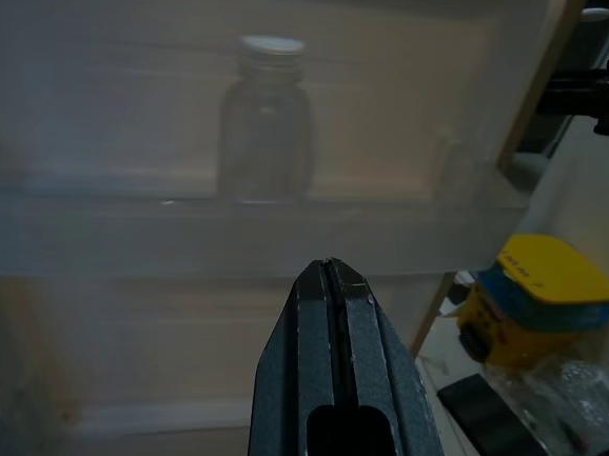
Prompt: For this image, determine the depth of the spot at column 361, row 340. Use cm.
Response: approx. 7.5 cm

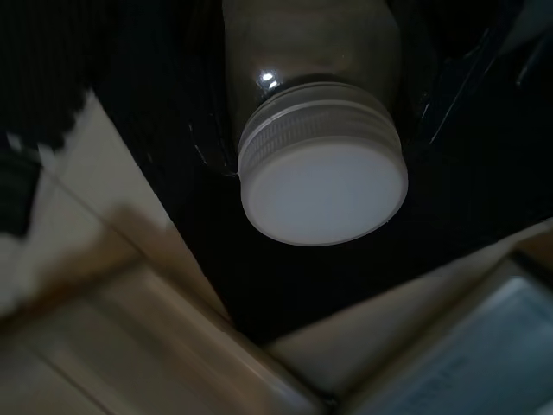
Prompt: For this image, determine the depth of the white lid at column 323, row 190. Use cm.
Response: approx. 6.8 cm

